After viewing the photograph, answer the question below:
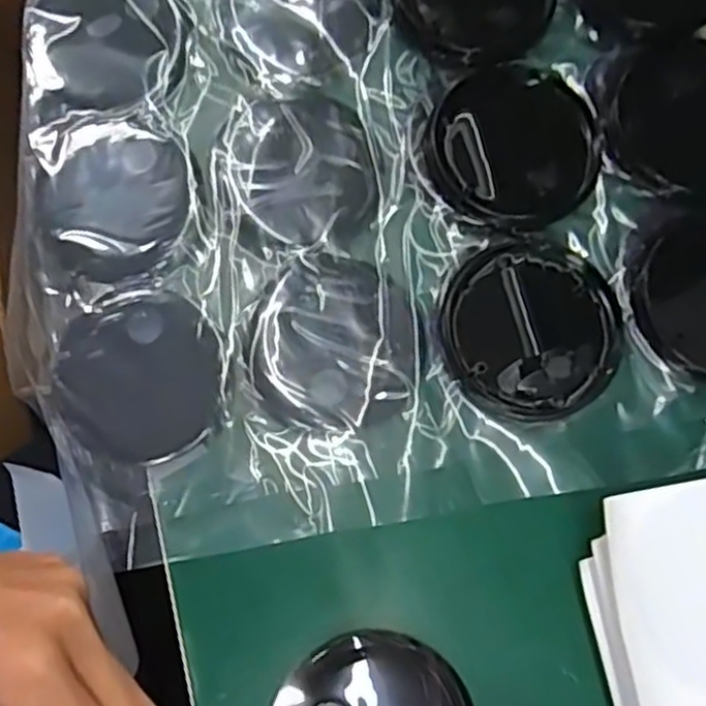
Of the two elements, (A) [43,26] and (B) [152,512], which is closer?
(B) [152,512]

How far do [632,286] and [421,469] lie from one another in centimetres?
12.4

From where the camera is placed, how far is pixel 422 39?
36.5cm

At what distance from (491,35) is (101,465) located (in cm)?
26.4

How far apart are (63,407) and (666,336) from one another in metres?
0.263

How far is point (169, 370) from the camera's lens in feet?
1.033

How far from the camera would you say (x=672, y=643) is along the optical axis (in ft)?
0.959

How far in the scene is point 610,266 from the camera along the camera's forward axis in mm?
340

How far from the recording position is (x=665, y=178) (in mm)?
355

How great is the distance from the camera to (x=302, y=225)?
0.337 meters

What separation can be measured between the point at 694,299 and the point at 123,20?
0.289 meters

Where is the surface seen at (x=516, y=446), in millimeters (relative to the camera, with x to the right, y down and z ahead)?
(68, 40, 317)

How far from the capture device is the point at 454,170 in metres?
0.346

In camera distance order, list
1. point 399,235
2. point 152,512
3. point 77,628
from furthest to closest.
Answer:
point 399,235 → point 152,512 → point 77,628

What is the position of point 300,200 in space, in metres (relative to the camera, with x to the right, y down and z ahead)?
(-0.024, -0.067, 0.340)

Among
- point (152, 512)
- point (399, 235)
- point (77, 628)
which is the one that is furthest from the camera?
point (399, 235)

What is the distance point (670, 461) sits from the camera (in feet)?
1.070

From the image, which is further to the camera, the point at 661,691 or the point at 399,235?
the point at 399,235

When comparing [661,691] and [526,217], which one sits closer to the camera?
[661,691]

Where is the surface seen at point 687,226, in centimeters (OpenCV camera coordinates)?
(14.8, -5.5, 34.6)

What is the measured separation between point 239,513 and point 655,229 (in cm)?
22.2

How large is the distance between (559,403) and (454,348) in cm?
5.0

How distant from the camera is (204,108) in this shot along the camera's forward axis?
0.348 meters
